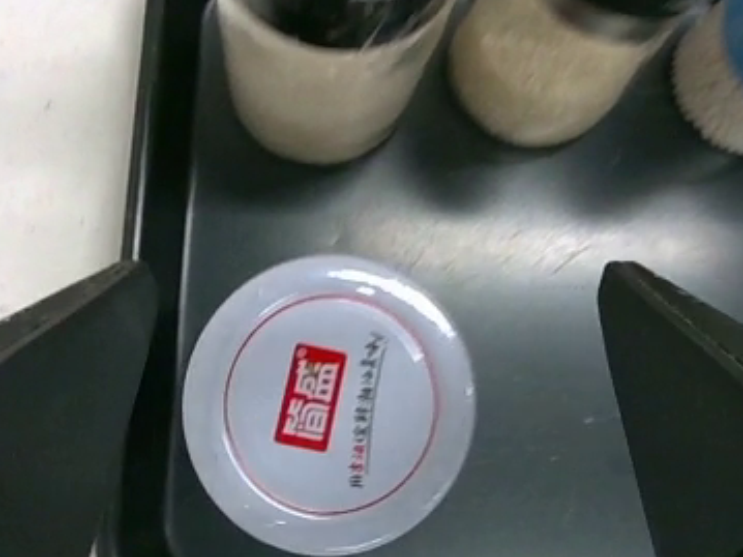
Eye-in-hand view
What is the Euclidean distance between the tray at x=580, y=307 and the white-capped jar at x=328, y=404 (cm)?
13.7cm or so.
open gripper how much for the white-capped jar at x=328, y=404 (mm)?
roughly 62mm
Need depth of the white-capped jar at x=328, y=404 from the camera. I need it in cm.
I'd say 16.9cm.
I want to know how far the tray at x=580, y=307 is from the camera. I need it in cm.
Depth: 28.1cm.
